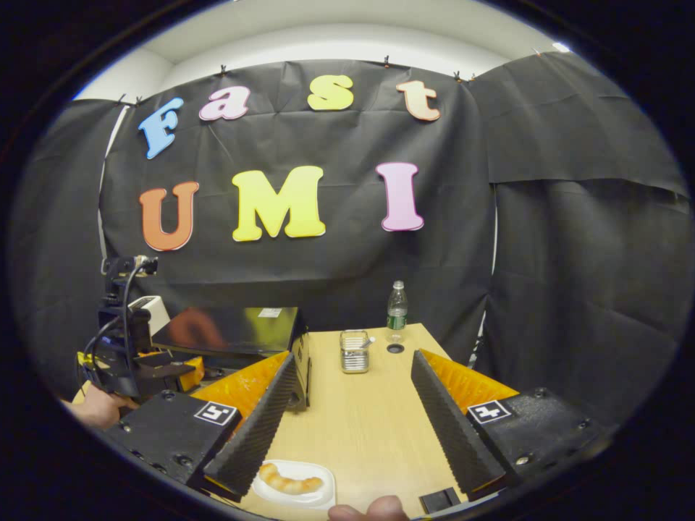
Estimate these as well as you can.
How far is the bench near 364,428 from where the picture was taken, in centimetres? Approximately 34.2 centimetres.
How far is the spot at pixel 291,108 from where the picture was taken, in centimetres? Approximately 72.6 centimetres.
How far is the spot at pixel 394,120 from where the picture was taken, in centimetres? Approximately 78.7 centimetres.
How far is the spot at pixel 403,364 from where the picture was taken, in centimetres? Approximately 55.4 centimetres.
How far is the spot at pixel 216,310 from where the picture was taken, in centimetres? Approximately 53.6 centimetres.
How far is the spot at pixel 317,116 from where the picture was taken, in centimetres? Approximately 75.1 centimetres.
